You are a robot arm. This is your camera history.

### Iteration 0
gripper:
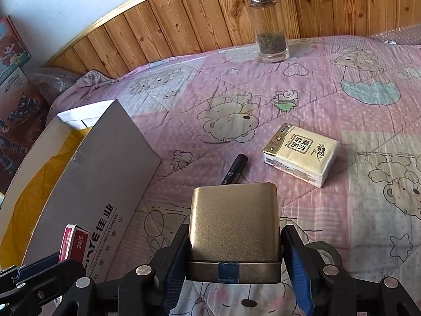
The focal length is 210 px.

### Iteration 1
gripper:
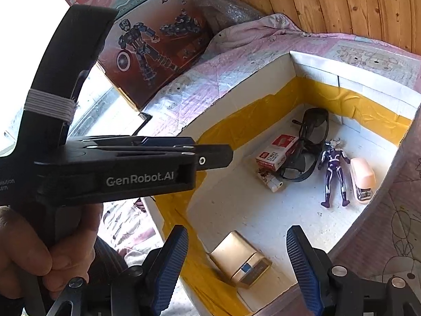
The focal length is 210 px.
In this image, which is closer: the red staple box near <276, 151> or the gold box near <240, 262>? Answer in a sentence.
Of the red staple box near <276, 151> and the gold box near <240, 262>, the shallower in depth is the gold box.
